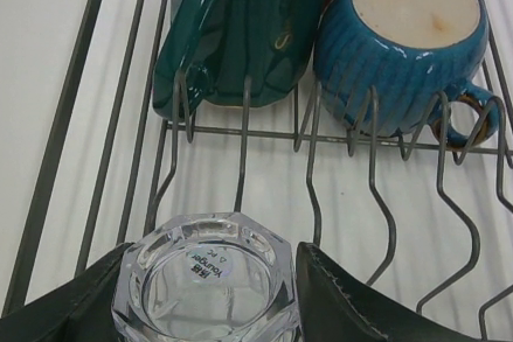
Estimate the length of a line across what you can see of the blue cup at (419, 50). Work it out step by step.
True size ≈ 7.9 cm
Edges: (317, 43), (483, 55)
Size in the image = √((483 − 317)² + (55 − 43)²) = 166 px
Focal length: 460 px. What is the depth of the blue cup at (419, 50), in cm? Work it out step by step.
Depth = focal length × true size / size in the image = 460 × 7.9 / 166 = 21.9 cm
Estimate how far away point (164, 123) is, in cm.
28.8
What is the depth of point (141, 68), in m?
0.309
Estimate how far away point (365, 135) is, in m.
0.269
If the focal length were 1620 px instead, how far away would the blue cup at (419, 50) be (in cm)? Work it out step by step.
Depth = focal length × true size / size in the image = 1620 × 7.9 / 166 = 77.1 cm
